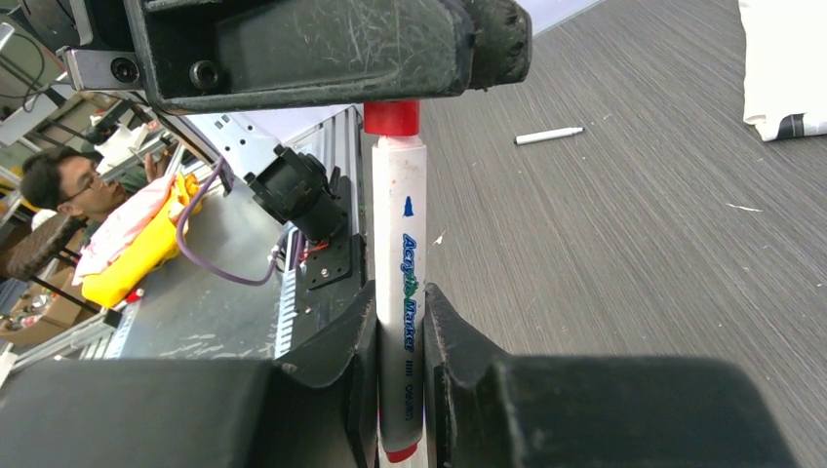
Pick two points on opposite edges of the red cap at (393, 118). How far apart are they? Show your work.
Physical span ≈ 1.2 cm
Edges: (364, 118), (419, 118)
Apparent span = 419 − 364 = 55 px
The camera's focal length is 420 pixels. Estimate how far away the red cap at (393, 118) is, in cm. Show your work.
Distance from the camera = focal length × physical span / apparent span = 420 × 1.2 / 55 = 9.2 cm
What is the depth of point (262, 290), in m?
0.610
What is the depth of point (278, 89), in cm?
8.9
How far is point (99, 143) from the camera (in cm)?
128.9
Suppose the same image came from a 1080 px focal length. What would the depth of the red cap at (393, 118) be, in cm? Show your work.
Distance from the camera = focal length × physical span / apparent span = 1080 × 1.2 / 55 = 23.6 cm
